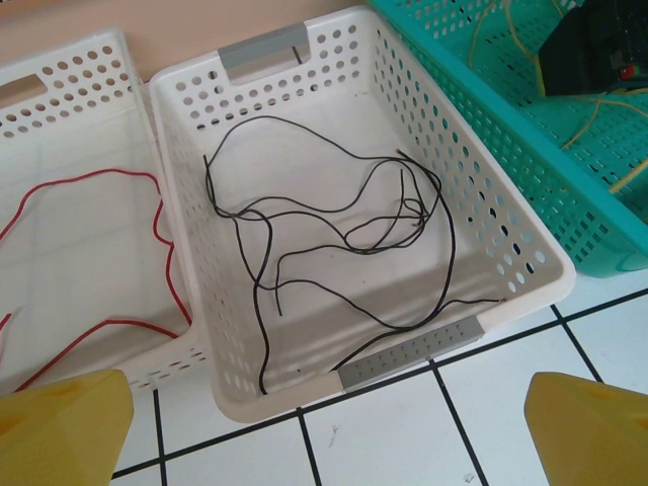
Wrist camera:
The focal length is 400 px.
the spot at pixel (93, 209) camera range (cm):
38.0
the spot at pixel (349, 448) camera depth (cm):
26.5
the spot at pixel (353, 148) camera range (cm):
37.9
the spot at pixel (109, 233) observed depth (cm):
36.4
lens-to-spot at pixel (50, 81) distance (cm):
38.8
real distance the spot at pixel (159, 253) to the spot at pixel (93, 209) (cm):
9.4
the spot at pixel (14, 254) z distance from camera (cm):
36.5
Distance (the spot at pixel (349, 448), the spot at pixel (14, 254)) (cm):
34.2
